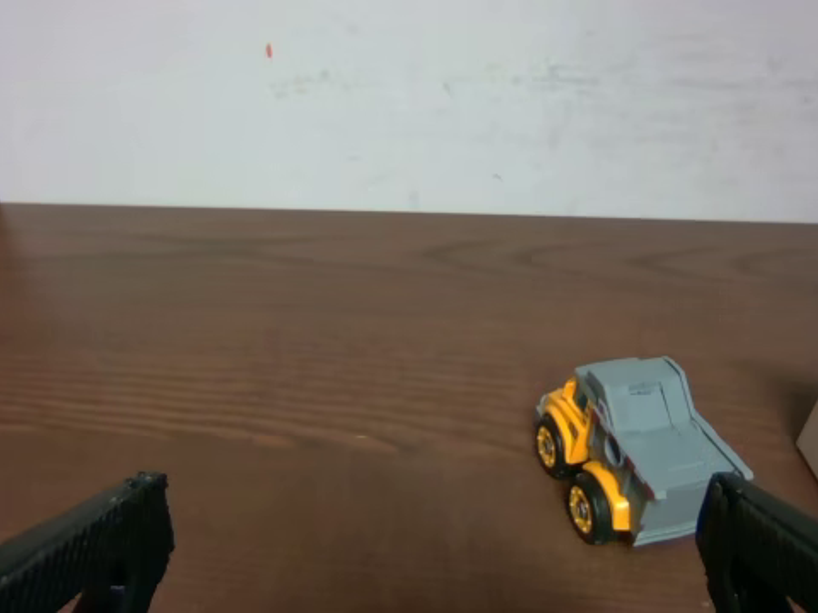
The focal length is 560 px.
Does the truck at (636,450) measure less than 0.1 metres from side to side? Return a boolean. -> True
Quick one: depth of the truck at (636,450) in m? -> 0.243 metres.
